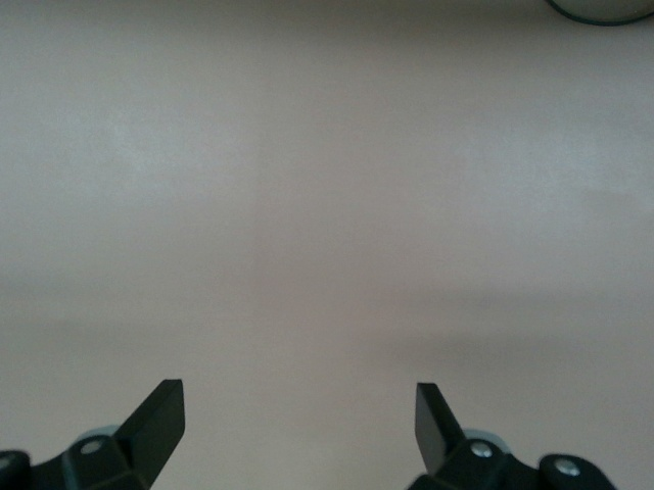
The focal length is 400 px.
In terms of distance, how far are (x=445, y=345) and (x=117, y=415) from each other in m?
0.50

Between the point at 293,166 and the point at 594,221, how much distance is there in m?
0.44

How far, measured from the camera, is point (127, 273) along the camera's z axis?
22.20 inches

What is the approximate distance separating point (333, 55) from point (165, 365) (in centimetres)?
50.5

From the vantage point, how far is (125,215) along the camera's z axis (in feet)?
1.82

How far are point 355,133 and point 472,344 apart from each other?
352mm

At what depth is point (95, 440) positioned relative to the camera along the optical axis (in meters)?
0.11

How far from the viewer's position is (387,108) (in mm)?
548

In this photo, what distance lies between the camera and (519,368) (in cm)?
58.9

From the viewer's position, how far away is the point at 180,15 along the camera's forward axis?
0.53 metres

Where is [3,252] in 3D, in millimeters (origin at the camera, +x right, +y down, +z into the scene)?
(-464, 9, 557)

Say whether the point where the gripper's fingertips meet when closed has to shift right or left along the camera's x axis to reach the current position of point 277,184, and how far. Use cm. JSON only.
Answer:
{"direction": "left", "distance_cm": 6.2}

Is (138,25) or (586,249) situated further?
(586,249)

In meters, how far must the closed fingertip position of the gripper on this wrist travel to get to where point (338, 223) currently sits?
0.41

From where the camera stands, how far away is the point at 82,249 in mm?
559

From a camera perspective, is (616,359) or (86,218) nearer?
(86,218)

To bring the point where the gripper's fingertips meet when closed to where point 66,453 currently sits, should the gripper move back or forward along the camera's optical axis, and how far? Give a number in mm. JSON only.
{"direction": "back", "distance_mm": 61}

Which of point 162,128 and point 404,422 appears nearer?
point 162,128

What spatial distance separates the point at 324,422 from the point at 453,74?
537mm

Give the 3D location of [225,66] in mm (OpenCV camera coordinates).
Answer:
(-143, -246, 538)

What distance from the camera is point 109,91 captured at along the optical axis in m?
0.54

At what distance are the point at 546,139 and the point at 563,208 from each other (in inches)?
4.05

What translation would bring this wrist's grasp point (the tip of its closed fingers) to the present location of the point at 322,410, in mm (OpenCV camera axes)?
(0, 186, 426)

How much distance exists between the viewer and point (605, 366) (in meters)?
0.59

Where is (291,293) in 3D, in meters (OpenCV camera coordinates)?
(-0.055, 0.068, 0.571)
